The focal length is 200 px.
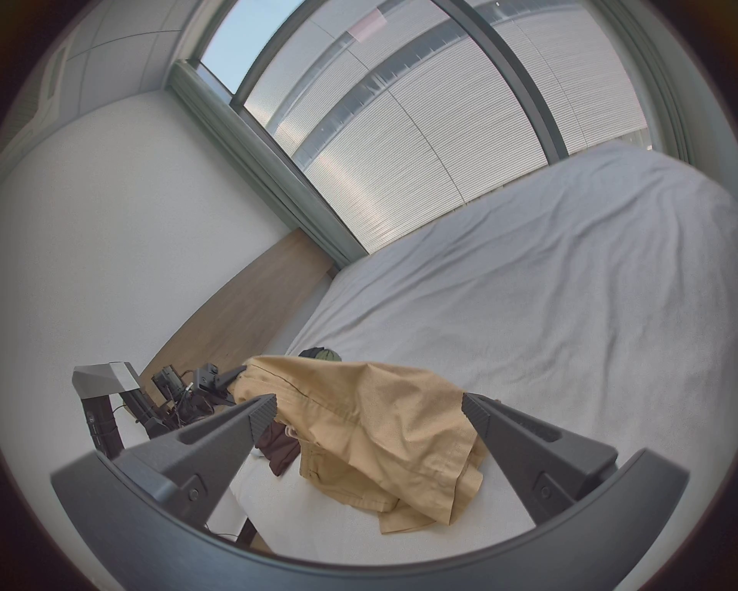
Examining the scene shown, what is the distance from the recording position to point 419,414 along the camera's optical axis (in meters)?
0.24

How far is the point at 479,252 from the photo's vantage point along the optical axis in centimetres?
56.9

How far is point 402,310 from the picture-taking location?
2.023 feet

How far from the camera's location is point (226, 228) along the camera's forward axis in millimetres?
1070

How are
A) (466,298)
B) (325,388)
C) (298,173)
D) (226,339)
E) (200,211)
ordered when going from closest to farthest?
1. (325,388)
2. (466,298)
3. (226,339)
4. (200,211)
5. (298,173)

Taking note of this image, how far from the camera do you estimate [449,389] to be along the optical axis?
0.918 feet

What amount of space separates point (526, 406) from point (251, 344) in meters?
1.10

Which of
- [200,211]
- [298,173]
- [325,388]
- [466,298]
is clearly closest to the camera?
[325,388]

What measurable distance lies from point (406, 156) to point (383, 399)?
4.038 feet

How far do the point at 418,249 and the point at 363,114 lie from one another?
0.88 m

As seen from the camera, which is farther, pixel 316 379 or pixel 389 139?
pixel 389 139

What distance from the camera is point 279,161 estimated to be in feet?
3.65

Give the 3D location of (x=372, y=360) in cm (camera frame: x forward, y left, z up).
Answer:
(53.2, -1.1, -17.5)

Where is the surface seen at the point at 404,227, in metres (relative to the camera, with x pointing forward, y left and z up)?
(1.297, -0.245, 0.462)

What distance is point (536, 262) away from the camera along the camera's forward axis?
1.242 ft

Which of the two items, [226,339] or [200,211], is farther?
[200,211]

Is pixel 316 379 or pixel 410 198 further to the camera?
pixel 410 198

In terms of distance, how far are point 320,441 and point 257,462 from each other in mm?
440

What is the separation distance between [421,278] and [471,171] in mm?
804

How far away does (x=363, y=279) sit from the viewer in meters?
1.08

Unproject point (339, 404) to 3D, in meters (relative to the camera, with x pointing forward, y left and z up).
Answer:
(0.322, 0.050, -0.189)

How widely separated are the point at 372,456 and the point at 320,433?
0.09 m

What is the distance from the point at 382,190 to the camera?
1.19m
